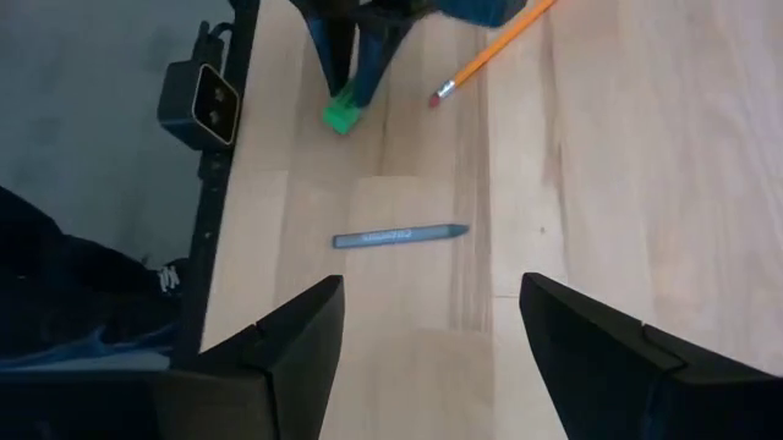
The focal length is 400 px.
Q1. The orange pencil, left of the hand or right of it? Reply in plain English.
A1. Looks like right.

Q2. Determine whether the green eraser is positioned to the right of the gripper in the frame. Return a boolean.
A2. False

Q3. Give the distance from the end effector fingertips to the grey-blue pen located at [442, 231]. Report lengths in centimetres. Roughly is fine. Reply in plain English.
A3. Estimated at 15 cm.

Q4. Would the hand remain short of the green eraser following a 9 cm forward move along its axis? Return a boolean.
A4. True

Q5. Going by the picture from the wrist, should the gripper shift up or shift down to point at the orange pencil? Reply in plain English.
A5. Up in the wrist-cam view.

Q6. Am I supposed to move up or down in my camera frame to point at the green eraser? Reply in plain English.
A6. Needs to go up.

